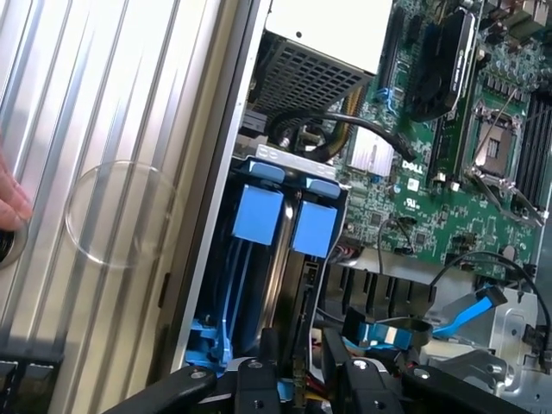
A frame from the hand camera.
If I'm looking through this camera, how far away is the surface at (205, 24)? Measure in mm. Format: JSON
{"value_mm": 323}
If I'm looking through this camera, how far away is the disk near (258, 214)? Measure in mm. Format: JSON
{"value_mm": 168}
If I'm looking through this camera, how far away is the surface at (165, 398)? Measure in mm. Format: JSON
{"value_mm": 80}
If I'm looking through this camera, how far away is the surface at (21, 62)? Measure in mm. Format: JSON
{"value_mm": 277}
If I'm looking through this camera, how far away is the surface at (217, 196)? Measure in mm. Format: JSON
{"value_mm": 148}
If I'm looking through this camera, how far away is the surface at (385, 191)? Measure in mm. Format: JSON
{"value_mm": 349}
